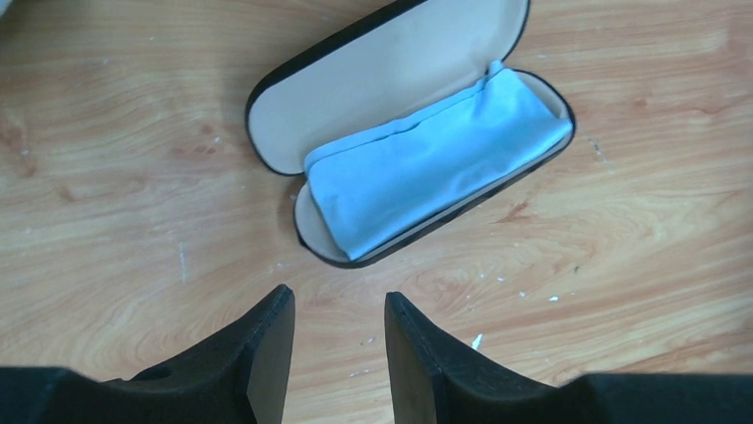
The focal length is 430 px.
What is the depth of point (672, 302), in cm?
32.3
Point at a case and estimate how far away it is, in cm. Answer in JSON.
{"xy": [414, 52], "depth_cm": 23.6}
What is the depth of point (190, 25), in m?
0.21
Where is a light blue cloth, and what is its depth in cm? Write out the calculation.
Position in the image: (400, 169)
Edge pixels: (321, 212), (533, 93)
Apparent span = sqrt((533 - 321)**2 + (212 - 93)**2) = 243 px
Real span ~ 13.4 cm
Depth = focal length * real span / apparent span = 430 * 13.4 / 243 = 23.7 cm
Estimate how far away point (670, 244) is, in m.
0.31
